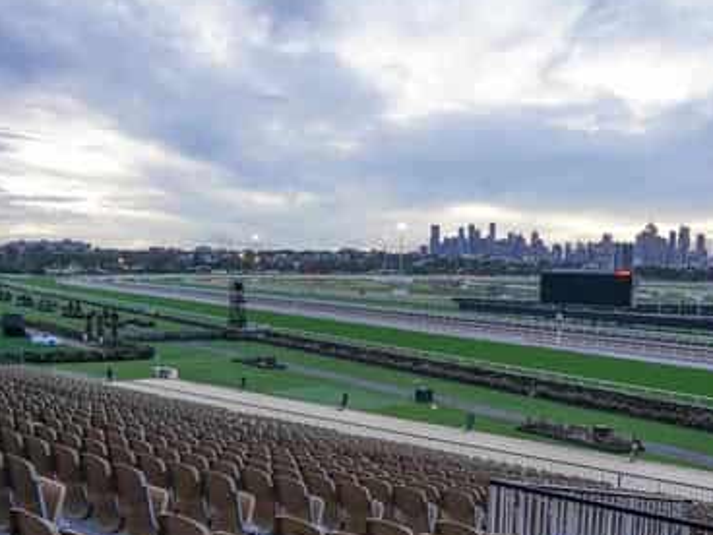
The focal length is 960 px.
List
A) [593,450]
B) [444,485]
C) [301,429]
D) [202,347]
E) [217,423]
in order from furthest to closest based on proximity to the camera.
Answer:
[202,347], [593,450], [301,429], [217,423], [444,485]

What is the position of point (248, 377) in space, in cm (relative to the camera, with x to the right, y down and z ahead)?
(-543, 554, 4840)

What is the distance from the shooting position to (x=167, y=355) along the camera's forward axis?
58841 mm

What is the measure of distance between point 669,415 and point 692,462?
24.7ft

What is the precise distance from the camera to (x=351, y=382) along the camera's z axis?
47121 millimetres

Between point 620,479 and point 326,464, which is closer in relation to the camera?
point 326,464

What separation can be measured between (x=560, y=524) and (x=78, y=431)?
6037 mm

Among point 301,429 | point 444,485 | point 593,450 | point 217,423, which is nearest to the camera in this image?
point 444,485

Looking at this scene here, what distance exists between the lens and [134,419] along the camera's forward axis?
16570mm

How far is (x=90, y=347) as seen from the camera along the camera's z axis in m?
59.2

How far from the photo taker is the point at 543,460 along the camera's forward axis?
2621 cm

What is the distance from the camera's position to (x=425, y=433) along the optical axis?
31.3 m

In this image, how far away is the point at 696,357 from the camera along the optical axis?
48.2 metres

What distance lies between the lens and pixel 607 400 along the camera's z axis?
39608mm

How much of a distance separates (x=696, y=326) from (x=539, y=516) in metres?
63.8

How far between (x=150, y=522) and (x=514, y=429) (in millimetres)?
27205

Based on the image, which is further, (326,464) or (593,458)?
(593,458)

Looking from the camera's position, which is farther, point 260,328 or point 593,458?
point 260,328

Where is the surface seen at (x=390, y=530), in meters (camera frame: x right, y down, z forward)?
(0.27, 2.05, 7.45)

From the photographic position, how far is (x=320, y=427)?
95.7 ft

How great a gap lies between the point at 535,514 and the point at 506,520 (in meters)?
0.36

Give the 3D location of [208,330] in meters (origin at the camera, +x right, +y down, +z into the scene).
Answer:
(-10.93, 4.66, 70.83)

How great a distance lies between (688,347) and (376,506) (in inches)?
1706
